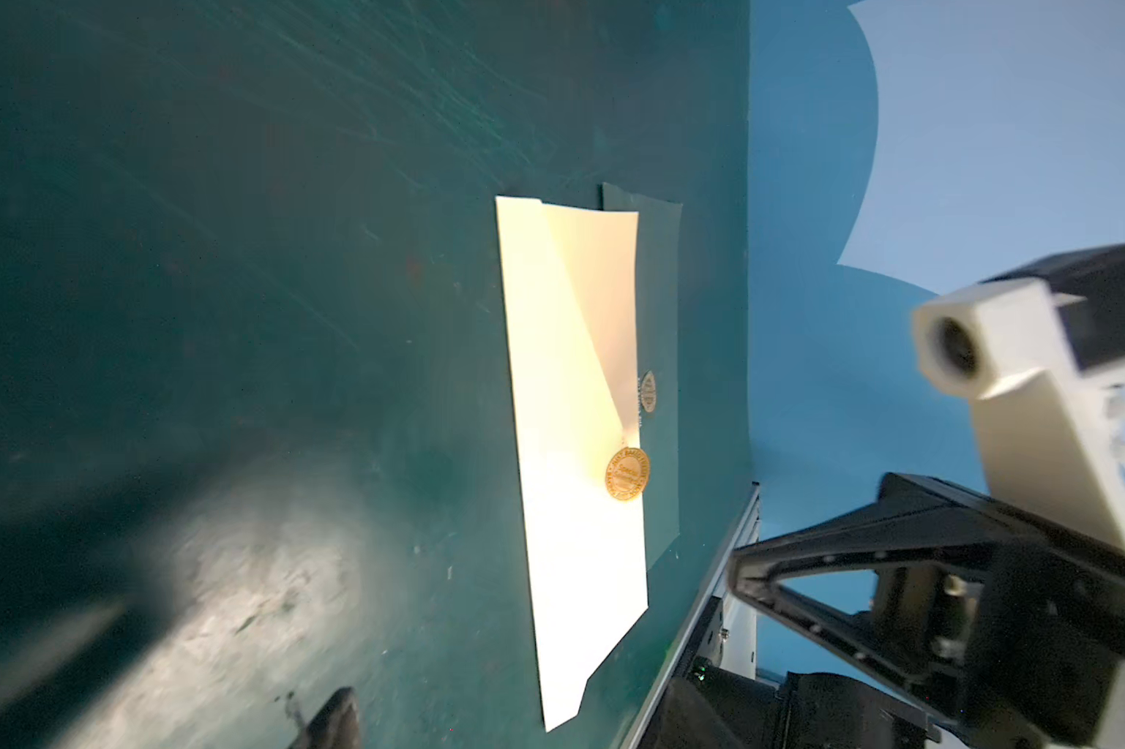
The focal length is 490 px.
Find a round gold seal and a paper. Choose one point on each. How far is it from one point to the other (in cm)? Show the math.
Round gold seal: at (628, 471), depth ≈ 23.7 cm
Paper: at (564, 249), depth ≈ 21.4 cm
Offset across the image ≈ 9.9 cm
Depth offset = 23.7 - 21.4 = 2.3 cm
Total distance = √(offset across the image² + depth offset²) = √(9.9² + 2.3²) = 10.2 cm
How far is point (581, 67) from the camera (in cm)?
21.4
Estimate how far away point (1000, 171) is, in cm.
41.1
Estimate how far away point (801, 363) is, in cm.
53.4
